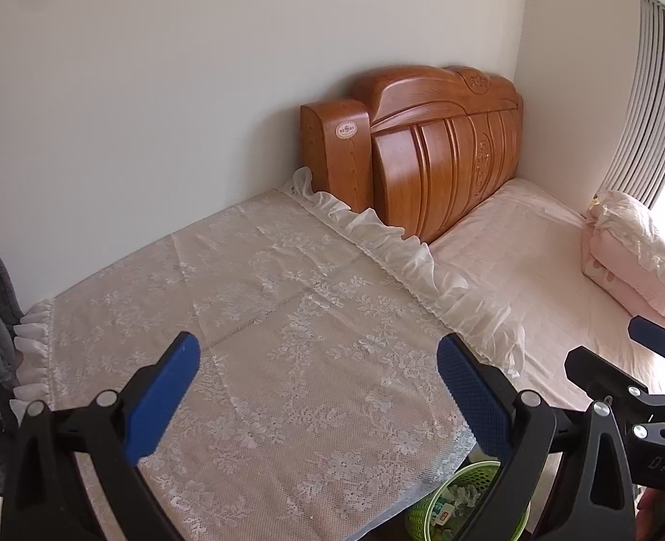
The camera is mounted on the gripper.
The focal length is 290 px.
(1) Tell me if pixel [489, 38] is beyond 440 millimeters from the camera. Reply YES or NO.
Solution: YES
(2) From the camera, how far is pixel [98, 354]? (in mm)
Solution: 328
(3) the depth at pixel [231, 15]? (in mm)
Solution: 358
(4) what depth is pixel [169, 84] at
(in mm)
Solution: 375
